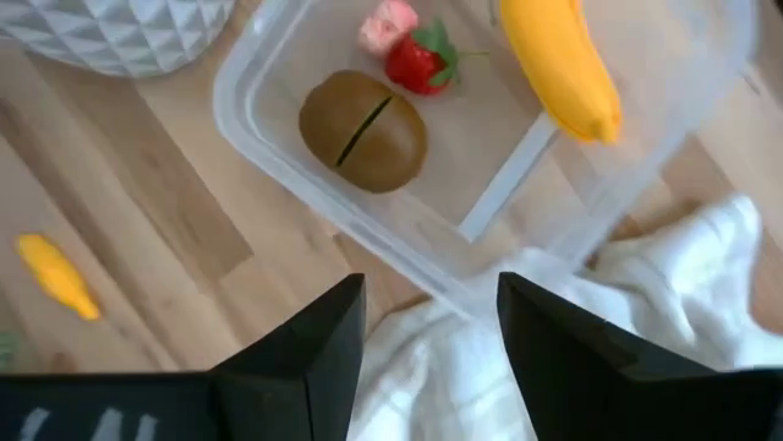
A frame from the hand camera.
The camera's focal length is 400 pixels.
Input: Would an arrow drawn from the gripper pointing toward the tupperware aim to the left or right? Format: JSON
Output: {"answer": "right"}
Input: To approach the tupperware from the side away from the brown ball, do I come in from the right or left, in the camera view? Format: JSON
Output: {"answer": "right"}
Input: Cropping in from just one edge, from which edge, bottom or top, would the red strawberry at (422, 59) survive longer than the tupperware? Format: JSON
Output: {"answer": "bottom"}
